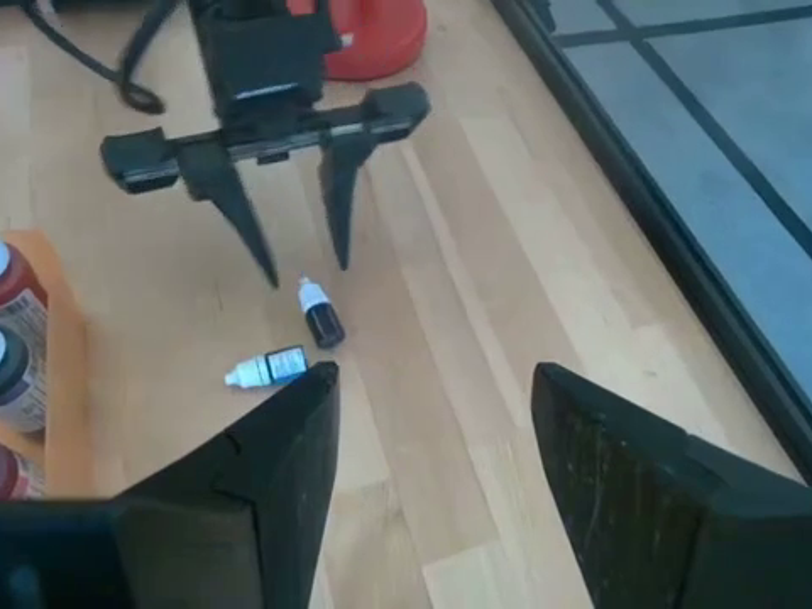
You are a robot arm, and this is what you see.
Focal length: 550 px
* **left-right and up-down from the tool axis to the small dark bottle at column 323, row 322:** left 0.049m, down 0.072m
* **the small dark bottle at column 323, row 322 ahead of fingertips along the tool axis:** 0.214m
